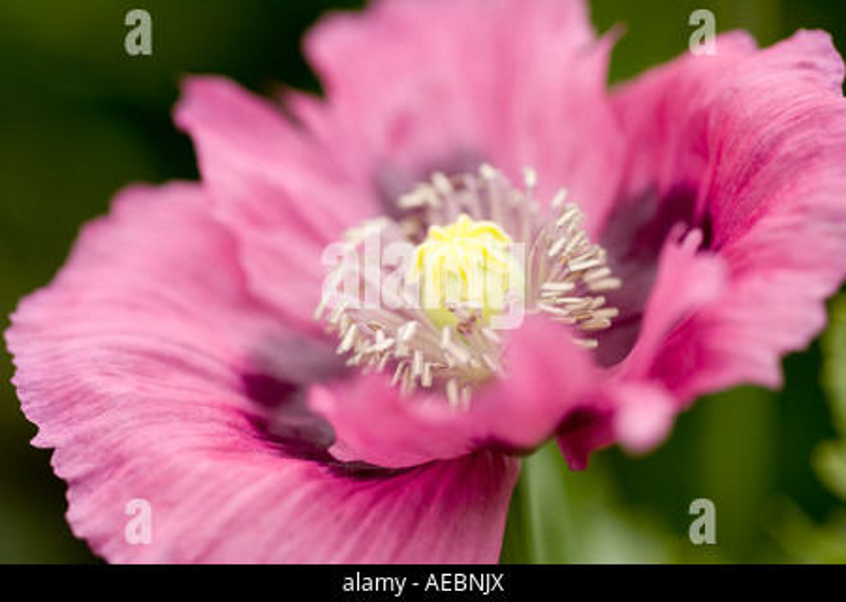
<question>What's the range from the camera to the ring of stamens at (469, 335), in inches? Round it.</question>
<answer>8</answer>
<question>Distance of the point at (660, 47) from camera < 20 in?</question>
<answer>yes</answer>
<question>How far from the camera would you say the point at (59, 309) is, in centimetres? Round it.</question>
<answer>21</answer>
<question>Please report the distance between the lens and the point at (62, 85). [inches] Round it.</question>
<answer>11</answer>
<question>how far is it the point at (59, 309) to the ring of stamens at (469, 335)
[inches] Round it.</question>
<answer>2</answer>
